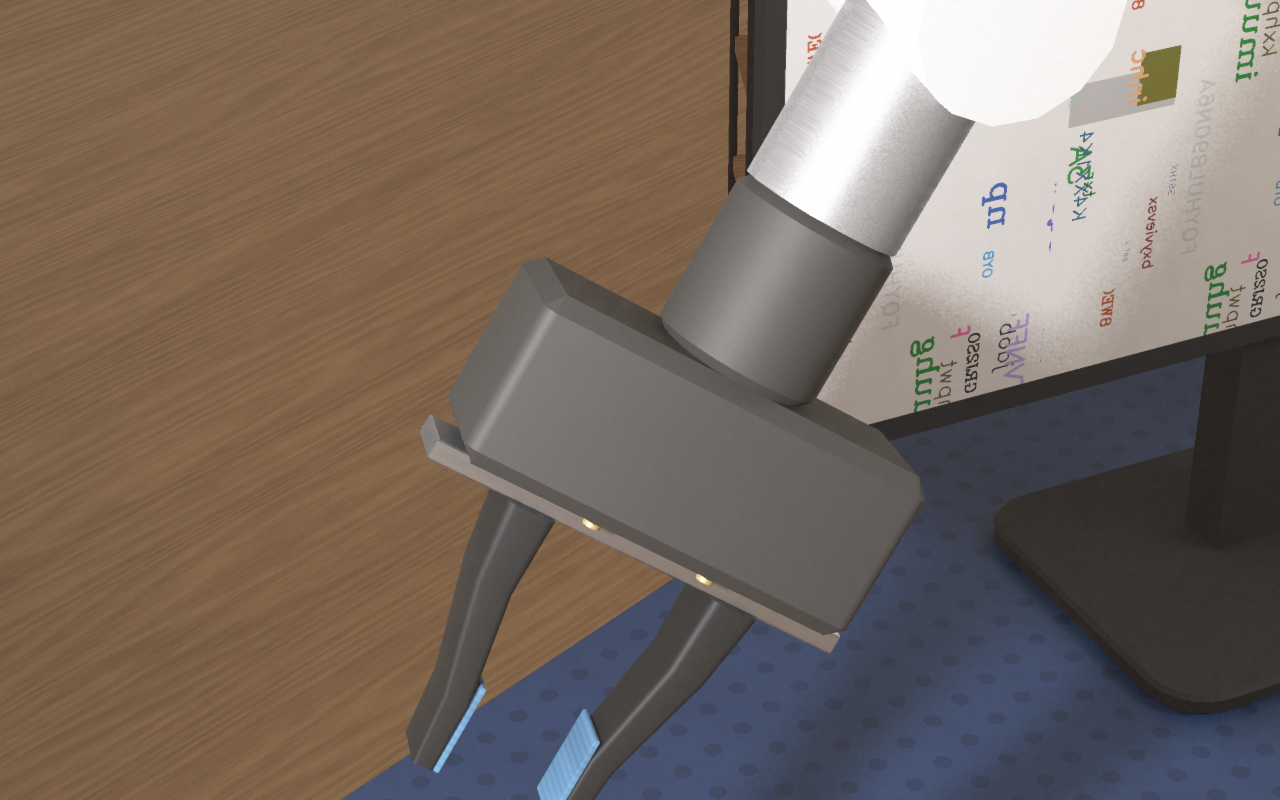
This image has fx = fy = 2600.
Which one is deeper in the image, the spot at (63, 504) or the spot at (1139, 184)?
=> The spot at (63, 504)
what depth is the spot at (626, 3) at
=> About 4.10 metres
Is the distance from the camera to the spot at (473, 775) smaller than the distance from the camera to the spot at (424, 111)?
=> Yes
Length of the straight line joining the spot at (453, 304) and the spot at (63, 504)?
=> About 0.61 metres
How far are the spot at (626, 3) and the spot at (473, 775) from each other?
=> About 3.12 metres
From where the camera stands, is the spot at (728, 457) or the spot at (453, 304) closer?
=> The spot at (728, 457)
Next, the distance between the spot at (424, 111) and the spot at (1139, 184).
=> About 2.79 metres
